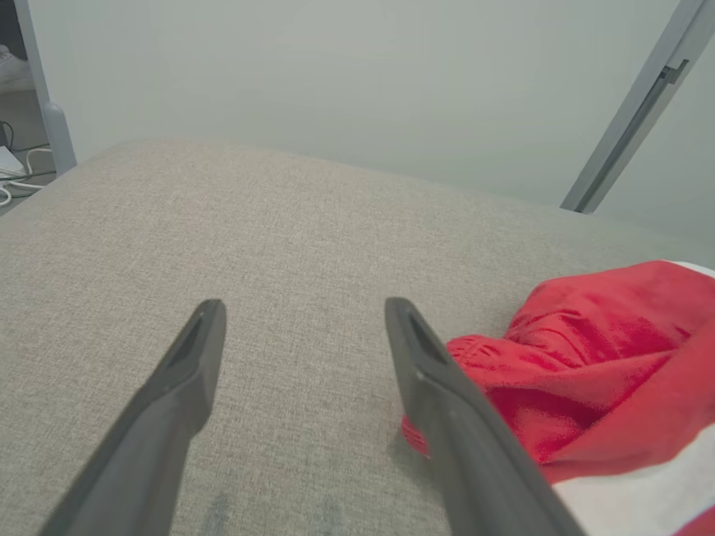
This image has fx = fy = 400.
Pixel (528, 286) is at a depth of 30.5cm.
Weighing pixel (366, 81) against pixel (71, 314) for camera distance, the nearer is pixel (71, 314).
The camera's distance to pixel (403, 61) comes out to 63.3cm.
The camera's distance to pixel (265, 514) comes out to 15.9cm.
Looking through the camera, pixel (609, 156) is about 70.8cm away.
